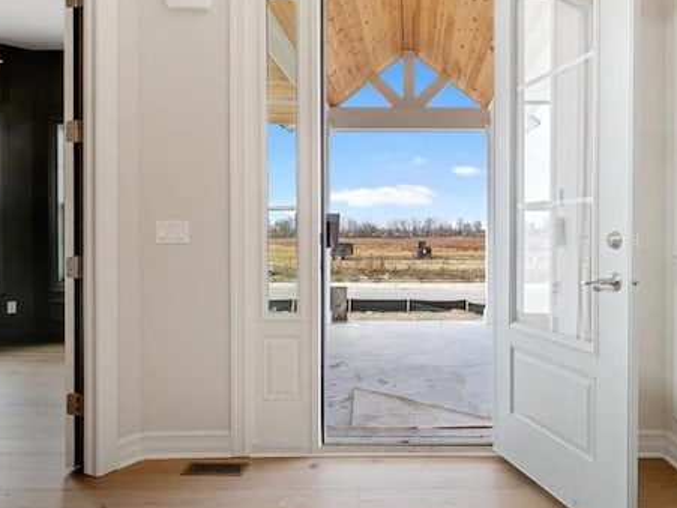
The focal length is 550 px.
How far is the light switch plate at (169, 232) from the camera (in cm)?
265.2
